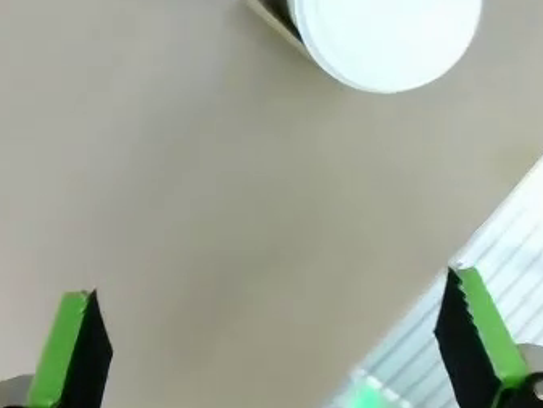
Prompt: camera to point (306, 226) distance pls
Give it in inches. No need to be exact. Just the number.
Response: 18

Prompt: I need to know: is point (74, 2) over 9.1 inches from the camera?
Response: yes

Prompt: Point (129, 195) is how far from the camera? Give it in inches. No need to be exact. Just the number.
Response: 17

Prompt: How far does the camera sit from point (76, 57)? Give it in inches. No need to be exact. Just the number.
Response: 16

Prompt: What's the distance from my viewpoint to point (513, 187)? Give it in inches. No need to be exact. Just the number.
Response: 19

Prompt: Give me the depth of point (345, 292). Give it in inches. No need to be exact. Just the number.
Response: 19

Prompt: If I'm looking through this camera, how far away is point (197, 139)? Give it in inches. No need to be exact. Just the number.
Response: 17

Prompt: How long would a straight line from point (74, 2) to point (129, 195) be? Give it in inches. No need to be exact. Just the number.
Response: 6

